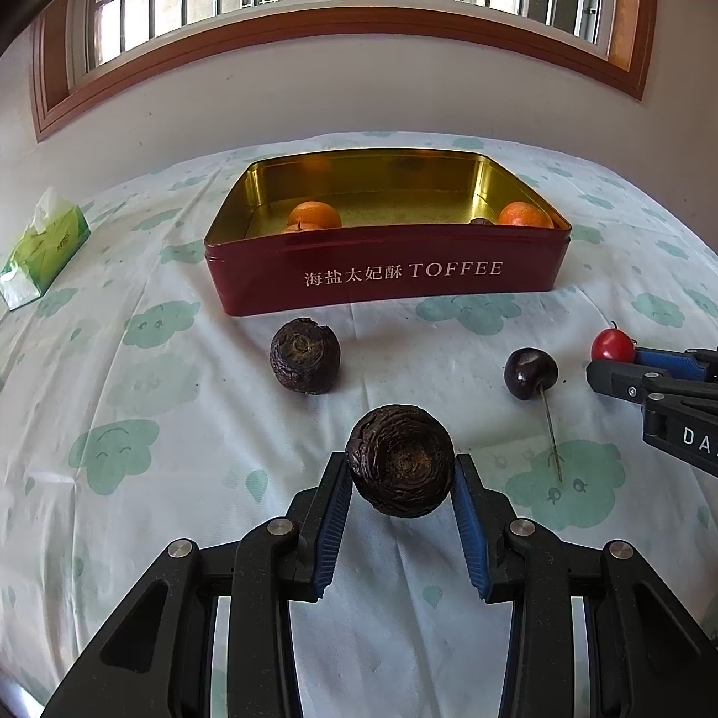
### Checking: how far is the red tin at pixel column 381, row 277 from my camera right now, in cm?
approximately 19.5 cm

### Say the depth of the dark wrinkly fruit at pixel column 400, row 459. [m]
approximately 0.108 m

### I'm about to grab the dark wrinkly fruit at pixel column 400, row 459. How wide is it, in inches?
approximately 1.4 in

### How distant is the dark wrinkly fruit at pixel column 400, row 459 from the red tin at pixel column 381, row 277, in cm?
approximately 12.2 cm

